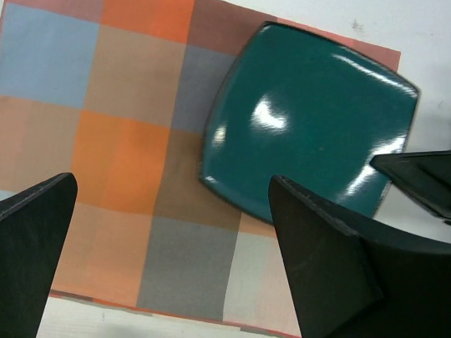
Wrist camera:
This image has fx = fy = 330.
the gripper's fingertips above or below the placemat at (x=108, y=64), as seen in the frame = below
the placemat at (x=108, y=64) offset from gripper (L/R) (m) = left by 0.08
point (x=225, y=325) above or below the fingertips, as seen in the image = below
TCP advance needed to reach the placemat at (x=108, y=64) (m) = 0.23
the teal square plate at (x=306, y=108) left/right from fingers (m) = right by 0.12
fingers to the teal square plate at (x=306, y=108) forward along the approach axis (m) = 0.14
